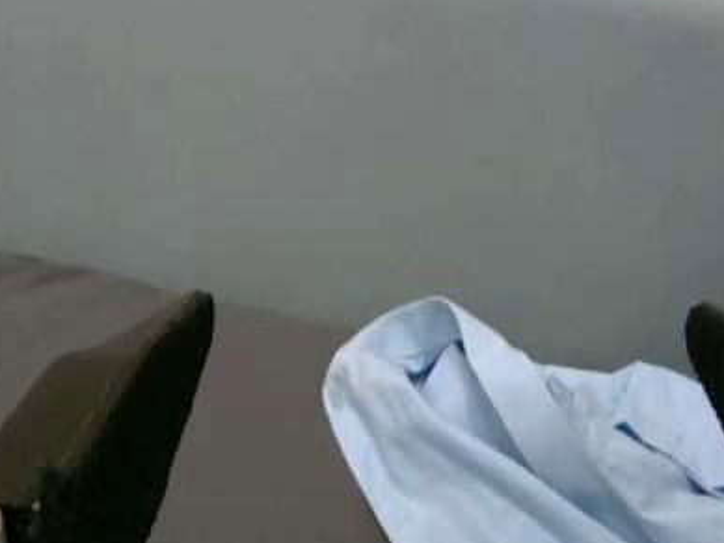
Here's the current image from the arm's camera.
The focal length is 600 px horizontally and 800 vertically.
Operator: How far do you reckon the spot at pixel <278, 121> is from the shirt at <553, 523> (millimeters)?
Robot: 507 millimeters
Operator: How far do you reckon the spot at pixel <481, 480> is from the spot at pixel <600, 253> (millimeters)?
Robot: 398 millimeters
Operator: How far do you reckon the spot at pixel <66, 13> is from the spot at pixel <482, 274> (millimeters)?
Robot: 556 millimeters
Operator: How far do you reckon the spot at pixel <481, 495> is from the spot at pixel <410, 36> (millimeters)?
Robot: 438 millimeters
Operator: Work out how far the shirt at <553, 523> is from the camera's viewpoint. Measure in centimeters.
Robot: 40.1 centimeters
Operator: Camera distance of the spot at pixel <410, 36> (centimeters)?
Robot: 71.6 centimeters
